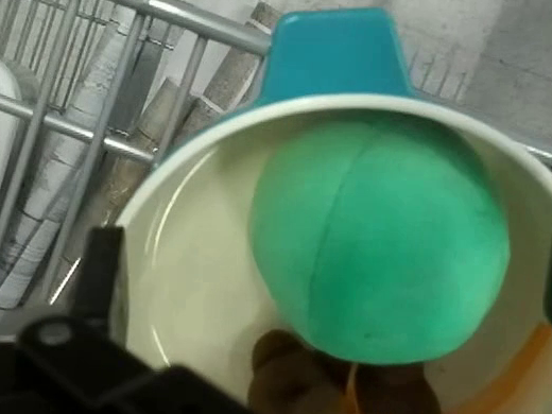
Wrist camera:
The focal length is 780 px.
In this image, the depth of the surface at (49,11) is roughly 80.6 cm.
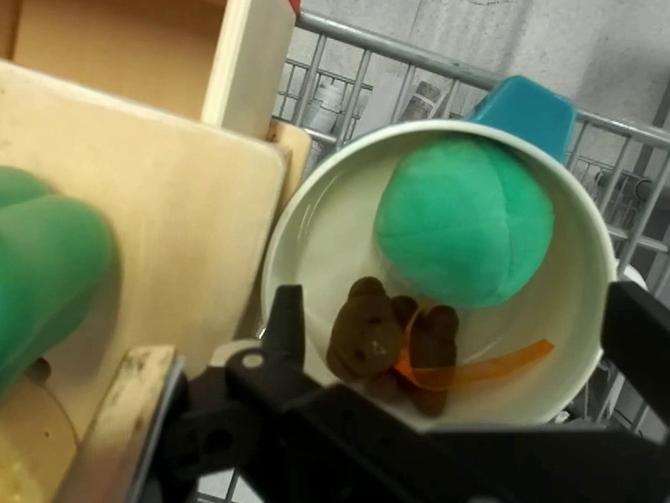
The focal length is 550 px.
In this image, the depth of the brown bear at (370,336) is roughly 22.3 cm.
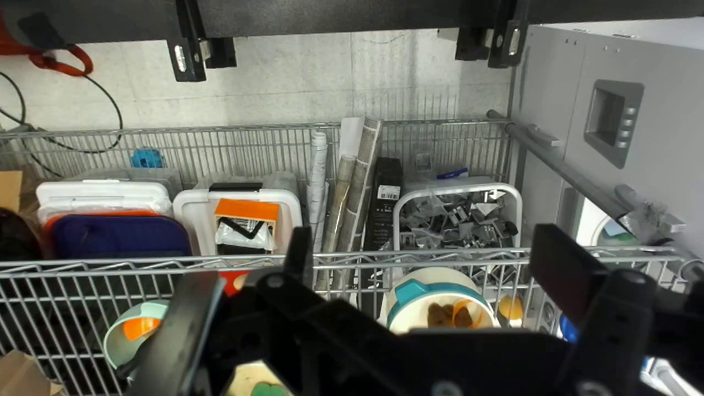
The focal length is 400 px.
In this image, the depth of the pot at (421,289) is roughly 44.4 cm.
